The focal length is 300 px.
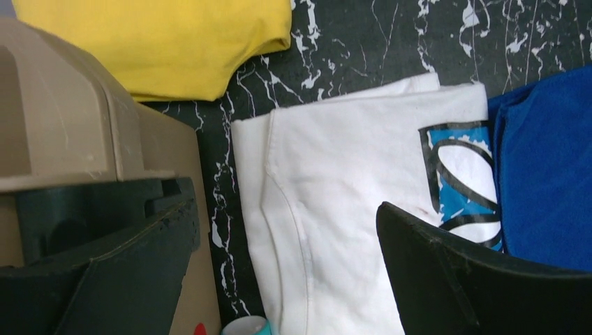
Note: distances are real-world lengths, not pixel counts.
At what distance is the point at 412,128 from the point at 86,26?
313 millimetres

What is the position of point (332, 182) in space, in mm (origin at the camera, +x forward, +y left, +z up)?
(271, -38, -11)

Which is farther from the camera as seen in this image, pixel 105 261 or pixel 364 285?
pixel 364 285

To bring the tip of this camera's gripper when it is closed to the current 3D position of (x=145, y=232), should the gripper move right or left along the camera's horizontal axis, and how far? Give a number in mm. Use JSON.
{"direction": "left", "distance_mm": 46}

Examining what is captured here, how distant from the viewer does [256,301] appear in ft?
0.980

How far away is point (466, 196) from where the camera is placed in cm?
25.1

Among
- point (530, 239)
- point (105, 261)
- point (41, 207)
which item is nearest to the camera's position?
point (105, 261)

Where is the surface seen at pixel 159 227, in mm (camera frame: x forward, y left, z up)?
(108, 47, -21)

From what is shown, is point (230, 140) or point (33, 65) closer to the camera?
point (33, 65)

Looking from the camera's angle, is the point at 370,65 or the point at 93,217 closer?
the point at 93,217

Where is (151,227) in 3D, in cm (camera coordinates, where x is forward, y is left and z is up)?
(10.3, 4.8, -2.0)

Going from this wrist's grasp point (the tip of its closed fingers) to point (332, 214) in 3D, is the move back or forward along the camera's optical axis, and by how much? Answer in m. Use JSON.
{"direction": "forward", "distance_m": 0.123}

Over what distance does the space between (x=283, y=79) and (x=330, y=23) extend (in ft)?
0.230

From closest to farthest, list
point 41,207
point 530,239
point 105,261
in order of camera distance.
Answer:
1. point 105,261
2. point 41,207
3. point 530,239

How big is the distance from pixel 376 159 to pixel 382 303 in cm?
12.8

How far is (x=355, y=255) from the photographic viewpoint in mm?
270

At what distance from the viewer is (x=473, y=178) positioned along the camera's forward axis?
0.823 feet

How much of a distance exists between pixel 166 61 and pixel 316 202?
0.189 meters

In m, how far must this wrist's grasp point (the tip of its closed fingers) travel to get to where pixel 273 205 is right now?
0.129

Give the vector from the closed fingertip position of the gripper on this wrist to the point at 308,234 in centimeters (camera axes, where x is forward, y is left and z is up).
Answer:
(12.5, -1.9, -4.0)

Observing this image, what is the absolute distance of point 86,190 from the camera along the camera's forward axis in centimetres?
11.0

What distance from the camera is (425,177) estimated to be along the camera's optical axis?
260mm

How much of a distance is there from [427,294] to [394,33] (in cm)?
25.9

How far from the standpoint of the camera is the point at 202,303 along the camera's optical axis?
255 millimetres

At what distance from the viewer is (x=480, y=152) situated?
9.87 inches

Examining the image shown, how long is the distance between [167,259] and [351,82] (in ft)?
0.769

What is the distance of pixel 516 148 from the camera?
0.841 ft
